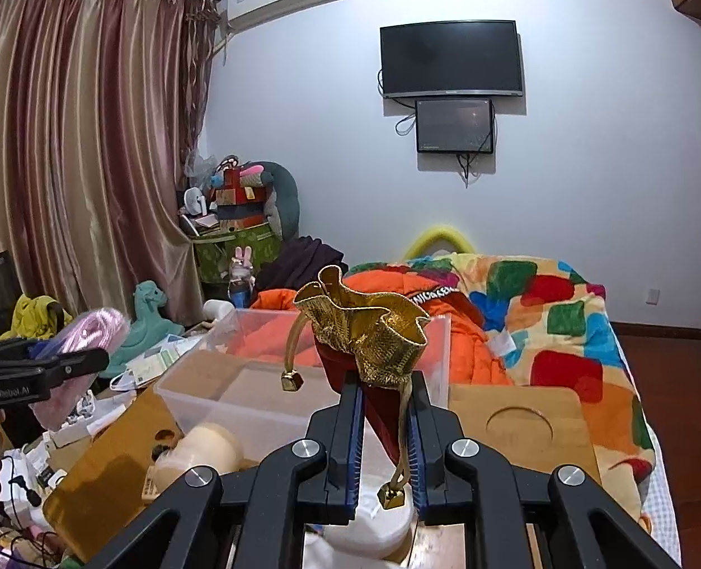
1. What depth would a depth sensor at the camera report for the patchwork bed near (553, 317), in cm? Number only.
70.0
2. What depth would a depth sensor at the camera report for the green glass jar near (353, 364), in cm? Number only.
Not in this picture.
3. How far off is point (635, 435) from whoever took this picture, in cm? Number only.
38.3
